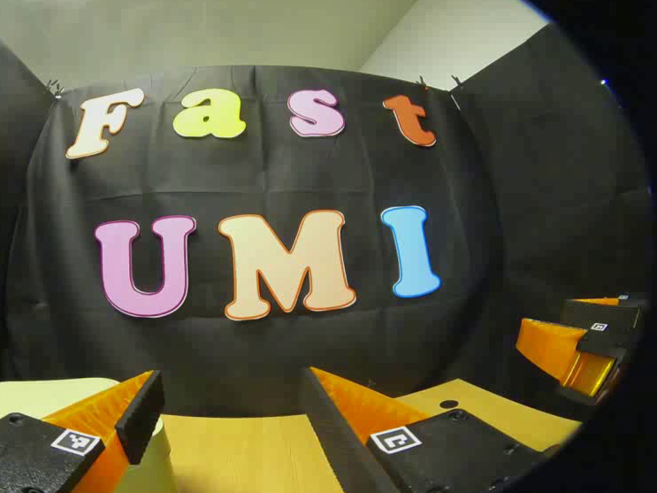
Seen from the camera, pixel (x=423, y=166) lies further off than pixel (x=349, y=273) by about 14.8cm.
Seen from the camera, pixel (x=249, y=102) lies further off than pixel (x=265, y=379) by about 13.7cm.
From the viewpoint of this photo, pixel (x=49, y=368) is 43.0cm away.
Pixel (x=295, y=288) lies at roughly 68.5cm from the camera.
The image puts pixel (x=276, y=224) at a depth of 70.2cm.
